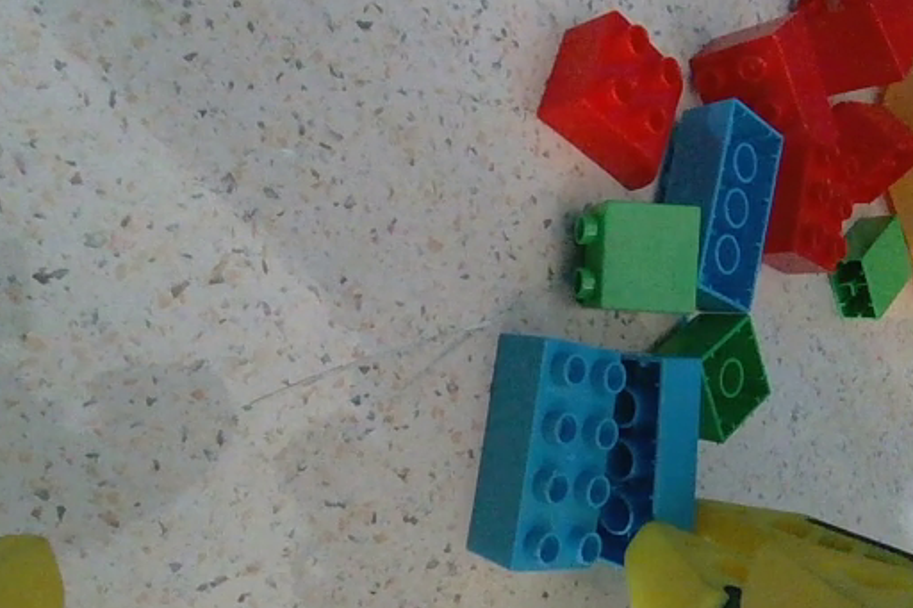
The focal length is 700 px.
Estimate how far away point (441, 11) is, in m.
0.188
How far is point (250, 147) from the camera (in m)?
0.161
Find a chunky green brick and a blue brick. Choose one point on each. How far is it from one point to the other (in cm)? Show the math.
Chunky green brick: at (637, 245), depth ~ 19.9 cm
Blue brick: at (721, 164), depth ~ 21.8 cm
Offset across the image ~ 4.4 cm
Depth offset = 21.8 - 19.9 = 1.9 cm
Straight-line distance = sqrt(offset across the image**2 + depth offset**2) = sqrt(4.4**2 + 1.9**2) = 4.8 cm
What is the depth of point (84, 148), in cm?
14.2
